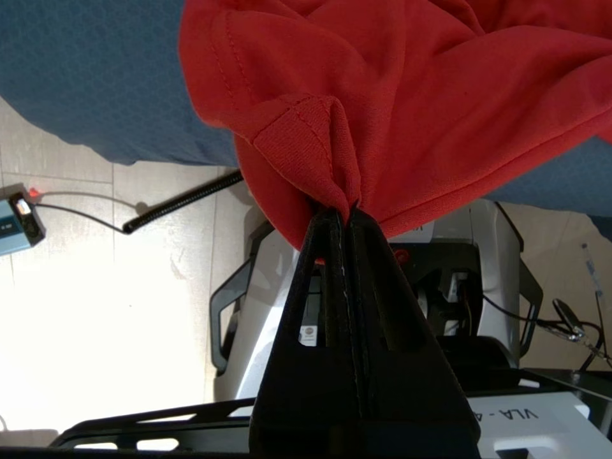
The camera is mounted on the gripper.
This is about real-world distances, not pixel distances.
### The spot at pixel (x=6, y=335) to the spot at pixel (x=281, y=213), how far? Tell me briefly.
Roughly 0.926 m in a straight line.

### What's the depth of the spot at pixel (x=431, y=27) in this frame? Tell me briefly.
About 0.175 m.

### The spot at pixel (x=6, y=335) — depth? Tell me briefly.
0.817 m or so.

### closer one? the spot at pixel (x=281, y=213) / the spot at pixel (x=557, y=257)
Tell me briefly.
That would be the spot at pixel (x=281, y=213).

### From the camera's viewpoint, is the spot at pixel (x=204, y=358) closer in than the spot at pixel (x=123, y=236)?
No

